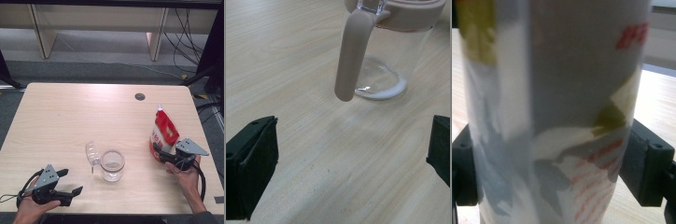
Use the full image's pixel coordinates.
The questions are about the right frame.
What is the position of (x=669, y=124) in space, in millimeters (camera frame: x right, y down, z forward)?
(123, 15, 263)

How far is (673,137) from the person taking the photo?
243 millimetres

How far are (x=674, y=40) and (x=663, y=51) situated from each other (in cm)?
8.2

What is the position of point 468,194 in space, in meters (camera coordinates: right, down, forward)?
(-0.034, 0.029, 0.067)

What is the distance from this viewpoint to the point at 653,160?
74mm

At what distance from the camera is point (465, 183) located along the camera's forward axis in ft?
0.216

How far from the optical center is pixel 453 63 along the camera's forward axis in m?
0.376

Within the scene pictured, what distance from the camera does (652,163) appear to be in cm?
7.4

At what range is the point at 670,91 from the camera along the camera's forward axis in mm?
340

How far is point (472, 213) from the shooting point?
0.139 metres

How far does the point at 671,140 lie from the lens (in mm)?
238

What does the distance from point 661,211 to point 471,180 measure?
0.153 m

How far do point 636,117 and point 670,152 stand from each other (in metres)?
0.204

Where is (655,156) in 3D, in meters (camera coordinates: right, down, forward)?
(0.030, 0.015, 0.074)

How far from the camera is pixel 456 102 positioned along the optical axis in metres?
0.261
